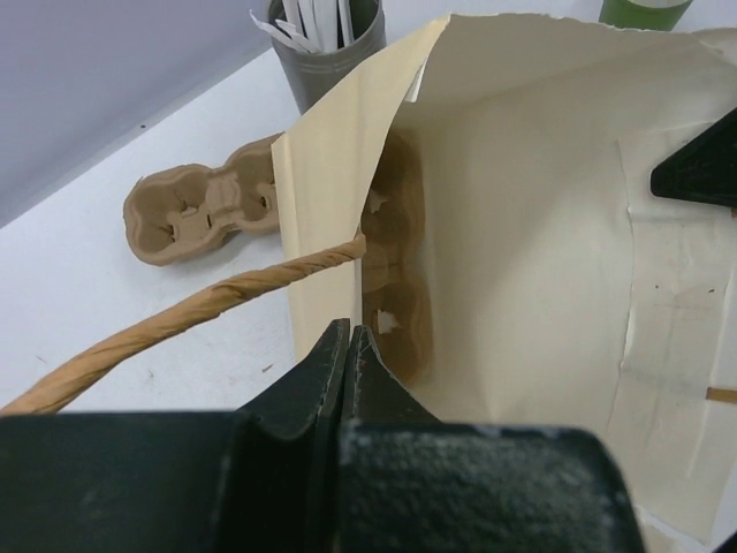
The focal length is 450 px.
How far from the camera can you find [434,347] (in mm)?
328

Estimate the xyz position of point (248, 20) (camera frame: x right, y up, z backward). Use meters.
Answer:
(-0.153, 0.339, -0.582)

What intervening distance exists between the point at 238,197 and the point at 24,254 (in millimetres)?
294

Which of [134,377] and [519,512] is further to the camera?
[134,377]

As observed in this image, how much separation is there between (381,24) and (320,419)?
408mm

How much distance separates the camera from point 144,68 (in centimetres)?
54.8

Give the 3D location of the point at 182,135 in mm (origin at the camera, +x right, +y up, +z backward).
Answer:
(-229, 182, -561)

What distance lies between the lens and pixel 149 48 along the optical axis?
0.53 metres

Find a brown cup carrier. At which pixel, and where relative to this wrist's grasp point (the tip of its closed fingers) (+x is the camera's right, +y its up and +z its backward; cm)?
(392, 265), offset (2.4, 2.9, -18.4)

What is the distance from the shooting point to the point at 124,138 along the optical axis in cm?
57.6

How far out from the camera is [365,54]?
392 millimetres

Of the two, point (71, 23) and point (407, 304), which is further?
point (71, 23)

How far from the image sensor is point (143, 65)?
54.4 centimetres

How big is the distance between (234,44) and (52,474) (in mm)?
668

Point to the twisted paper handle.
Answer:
(207, 309)

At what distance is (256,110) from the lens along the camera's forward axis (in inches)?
22.00

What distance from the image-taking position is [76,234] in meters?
0.53

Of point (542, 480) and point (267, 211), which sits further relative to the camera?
point (267, 211)

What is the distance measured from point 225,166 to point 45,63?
8.85 inches
